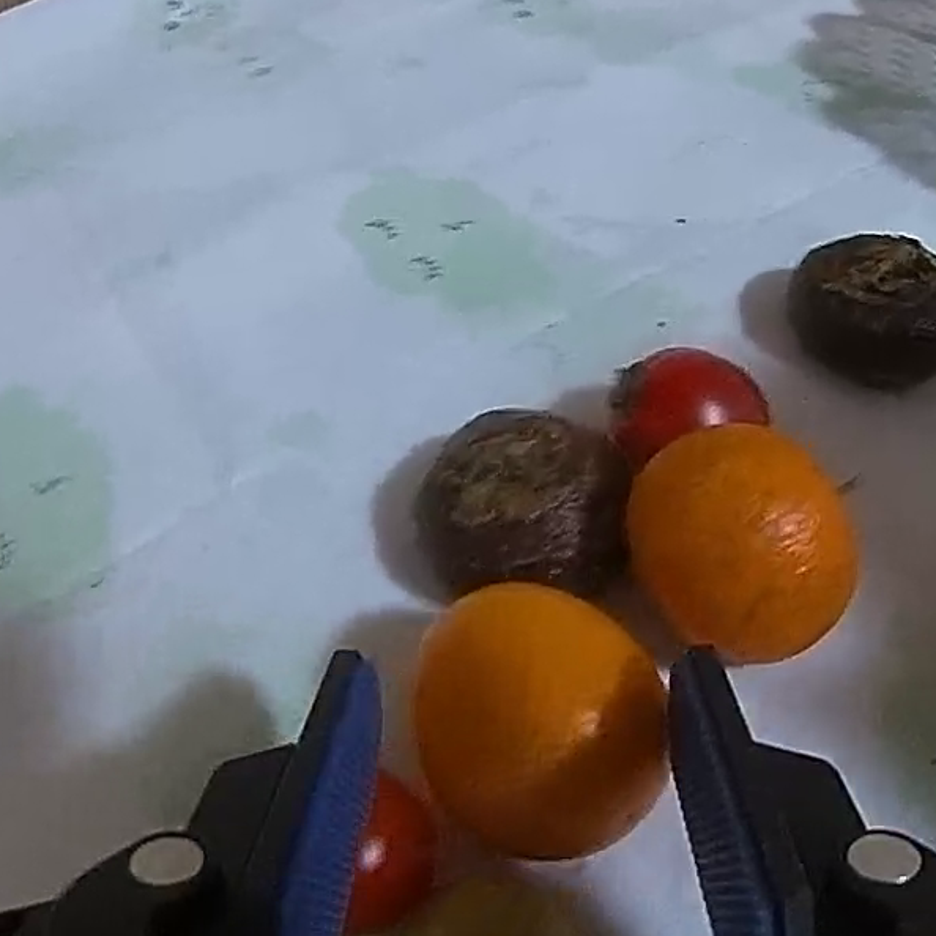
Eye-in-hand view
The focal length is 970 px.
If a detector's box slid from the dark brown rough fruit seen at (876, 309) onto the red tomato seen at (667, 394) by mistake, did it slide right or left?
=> left
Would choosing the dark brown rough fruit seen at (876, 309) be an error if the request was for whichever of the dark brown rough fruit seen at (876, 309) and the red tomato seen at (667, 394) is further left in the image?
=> yes
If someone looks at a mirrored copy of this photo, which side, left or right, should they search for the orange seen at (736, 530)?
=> left
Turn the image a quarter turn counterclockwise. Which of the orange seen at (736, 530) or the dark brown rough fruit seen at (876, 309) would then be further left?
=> the dark brown rough fruit
